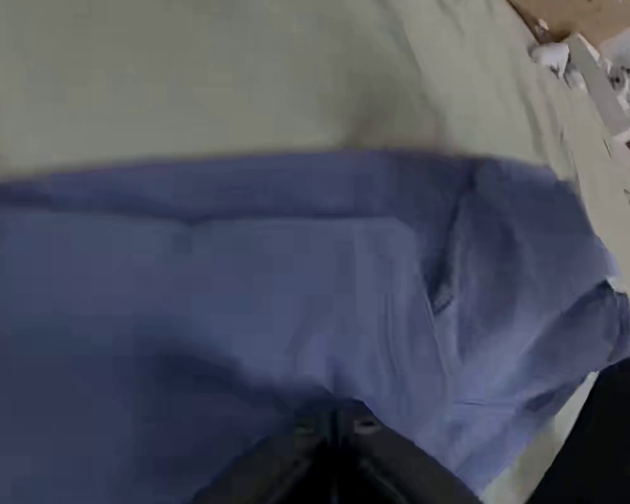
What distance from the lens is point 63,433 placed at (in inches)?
3.11

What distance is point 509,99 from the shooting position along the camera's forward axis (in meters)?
0.298

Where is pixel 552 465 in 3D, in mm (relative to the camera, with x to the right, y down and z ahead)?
(169, 154, 189)

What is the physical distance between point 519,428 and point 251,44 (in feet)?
0.833

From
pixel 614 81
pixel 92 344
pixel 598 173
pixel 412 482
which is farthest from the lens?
pixel 614 81

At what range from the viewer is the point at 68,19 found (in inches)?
4.61

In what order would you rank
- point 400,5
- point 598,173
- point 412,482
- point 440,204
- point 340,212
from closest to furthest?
point 412,482, point 340,212, point 440,204, point 400,5, point 598,173

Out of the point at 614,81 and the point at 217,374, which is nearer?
the point at 217,374

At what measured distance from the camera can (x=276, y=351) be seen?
0.114 m

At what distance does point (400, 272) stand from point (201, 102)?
0.110 m

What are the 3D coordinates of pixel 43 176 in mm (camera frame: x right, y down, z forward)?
(-94, -26, 99)

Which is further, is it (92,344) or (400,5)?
(400,5)

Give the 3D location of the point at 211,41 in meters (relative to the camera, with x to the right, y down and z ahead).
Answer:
(-0.051, -0.101, 0.150)

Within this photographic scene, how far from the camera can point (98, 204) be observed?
0.106 metres

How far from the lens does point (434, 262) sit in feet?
0.518

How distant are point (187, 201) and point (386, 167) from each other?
97 millimetres

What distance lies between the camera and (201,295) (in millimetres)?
109

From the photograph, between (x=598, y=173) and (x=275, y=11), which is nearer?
(x=275, y=11)

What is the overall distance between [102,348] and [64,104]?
0.093 metres

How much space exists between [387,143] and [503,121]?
6.51 inches

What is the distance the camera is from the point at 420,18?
262mm

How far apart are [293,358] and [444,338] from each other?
6.8 centimetres

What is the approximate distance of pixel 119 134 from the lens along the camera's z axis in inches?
4.62
